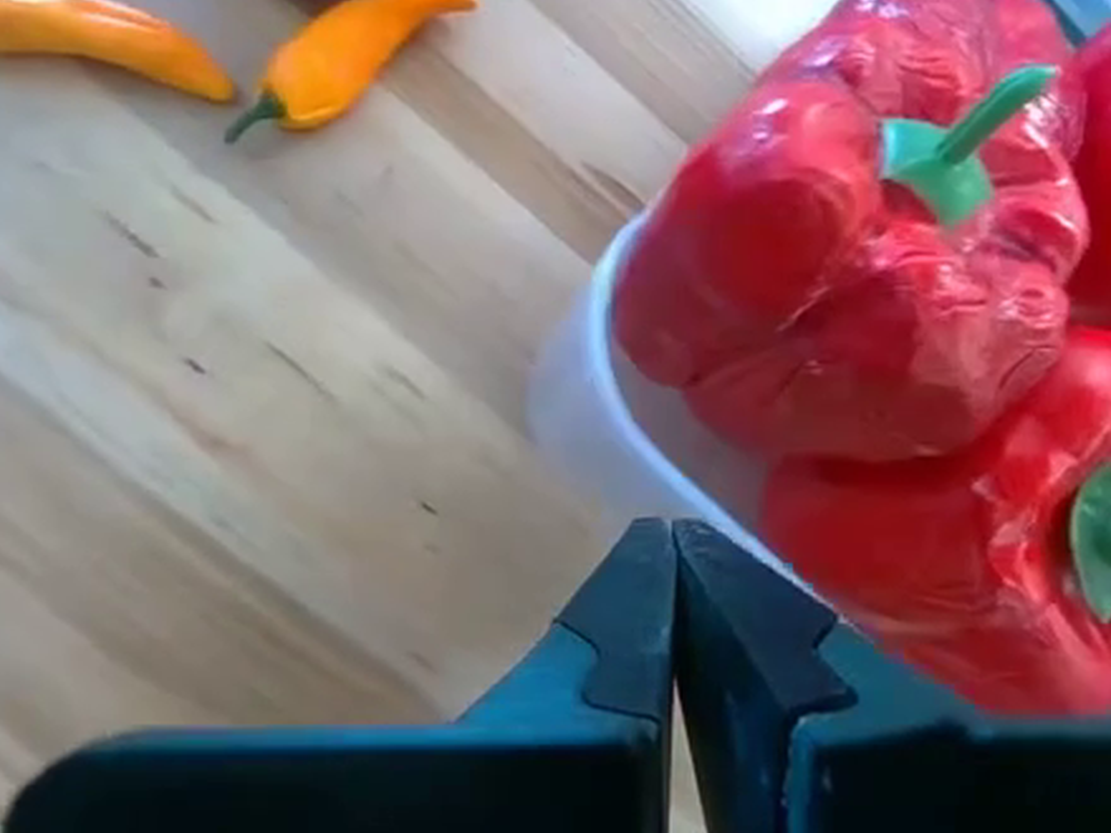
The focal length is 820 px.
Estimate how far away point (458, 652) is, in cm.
18.1
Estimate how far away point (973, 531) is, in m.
0.132
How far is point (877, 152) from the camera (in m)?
0.123
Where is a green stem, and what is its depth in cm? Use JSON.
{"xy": [1021, 92], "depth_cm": 12.3}
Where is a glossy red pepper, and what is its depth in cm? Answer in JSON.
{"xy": [839, 301], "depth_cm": 12.2}
